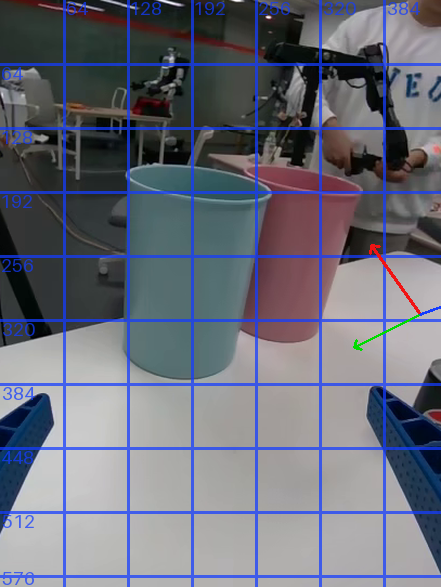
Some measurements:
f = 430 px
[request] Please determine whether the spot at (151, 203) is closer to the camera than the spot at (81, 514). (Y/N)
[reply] N.
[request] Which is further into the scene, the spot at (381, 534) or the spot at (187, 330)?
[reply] The spot at (187, 330).
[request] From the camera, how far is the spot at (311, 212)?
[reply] 47.1 centimetres.
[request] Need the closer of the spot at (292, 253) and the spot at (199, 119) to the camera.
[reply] The spot at (292, 253).
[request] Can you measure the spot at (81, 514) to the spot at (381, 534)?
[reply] 23.7 centimetres.
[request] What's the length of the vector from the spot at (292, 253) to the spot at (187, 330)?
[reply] 16.1 centimetres.
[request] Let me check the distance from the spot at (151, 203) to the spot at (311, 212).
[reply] 19.1 centimetres.
